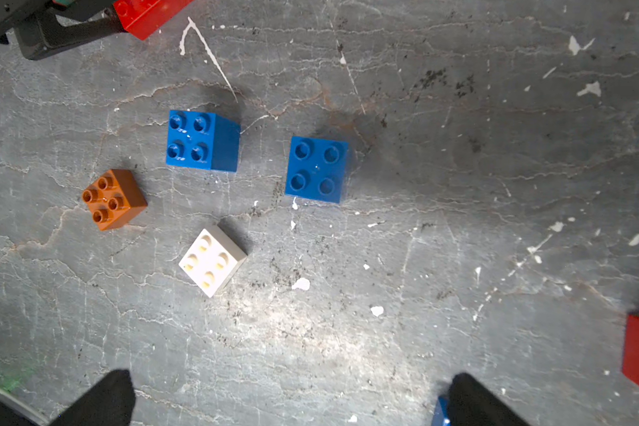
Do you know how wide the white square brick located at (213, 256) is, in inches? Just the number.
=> 1.4
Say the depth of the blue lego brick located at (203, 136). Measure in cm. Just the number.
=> 19.3
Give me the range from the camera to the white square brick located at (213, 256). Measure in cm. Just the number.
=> 21.6
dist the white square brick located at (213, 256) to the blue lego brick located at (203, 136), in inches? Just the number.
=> 2.9
